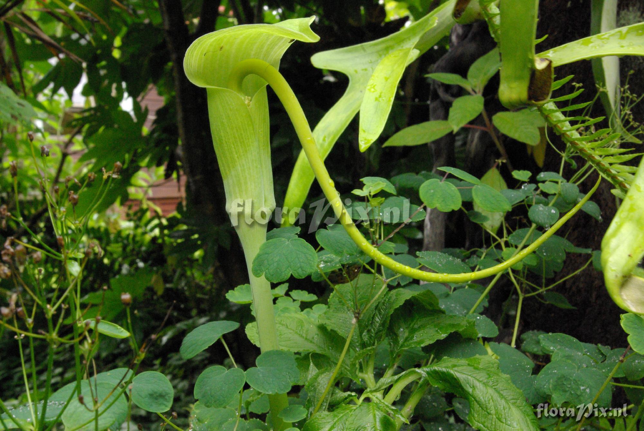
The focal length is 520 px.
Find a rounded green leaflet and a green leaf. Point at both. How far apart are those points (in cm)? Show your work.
Rounded green leaflet: pixel (284, 259), depth ≈ 24.7 cm
Green leaf: pixel (421, 327), depth ≈ 26.8 cm
Offset in the image plane ≈ 7.8 cm
Depth offset = 26.8 − 24.7 = 2.1 cm
Total distance = √(offset in the image plane² + depth offset²) = √(7.8² + 2.1²) = 8.1 cm
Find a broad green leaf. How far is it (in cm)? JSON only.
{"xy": [301, 335], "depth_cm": 29.5}
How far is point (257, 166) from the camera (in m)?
0.28
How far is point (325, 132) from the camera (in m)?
0.29
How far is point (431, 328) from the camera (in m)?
0.26
